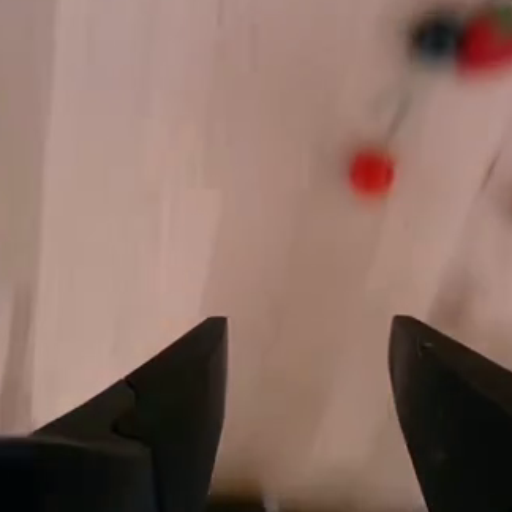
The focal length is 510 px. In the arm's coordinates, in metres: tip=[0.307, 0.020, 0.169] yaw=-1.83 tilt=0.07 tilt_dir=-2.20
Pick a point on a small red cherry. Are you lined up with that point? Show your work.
Small red cherry: at (372, 171)
Spot straight below the gripper: (262, 168)
Error right in the image ≈ 0.060 m
Error up in the image ≈ -0.003 m
Image right, in the arm's axes = (cos(yaw), sin(yaw)) = (cos(-1.83), sin(-1.83)) = (-0.256, -0.967)
Image up, in the arm's axes = (-sin(yaw), cos(yaw)) = (0.967, -0.256)
Move = error right × image right + error up × image up = 0.060 × (-0.256, -0.967) + (-0.003) × (0.967, -0.256) = (-0.018, -0.057) m
Goal = tip + move = (0.307, 0.020) + (-0.018, -0.057) = (0.289, -0.037) m
Length of the move = √((-0.018)² + (-0.057)²) = 0.060 m
Lined up (within 0.02 m)? 0.060 ≥ 0.02, so no
